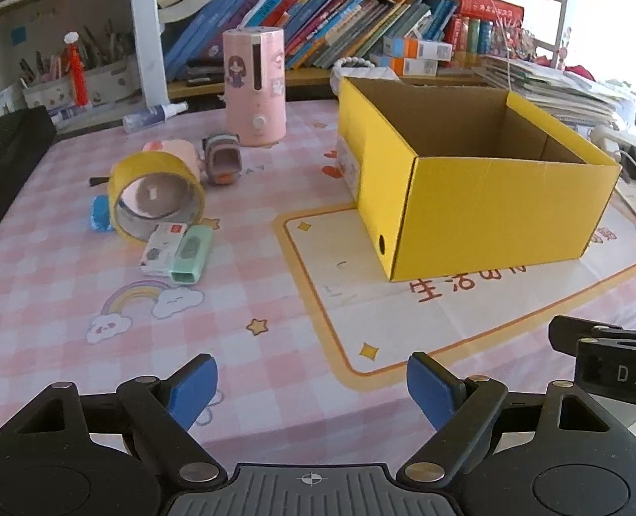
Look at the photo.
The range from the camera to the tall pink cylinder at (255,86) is 46.7 centimetres.
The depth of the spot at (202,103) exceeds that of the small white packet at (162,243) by 34.0 centimetres.
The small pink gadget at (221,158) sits 41.1 centimetres from the camera.
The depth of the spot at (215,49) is 66.4 centimetres.
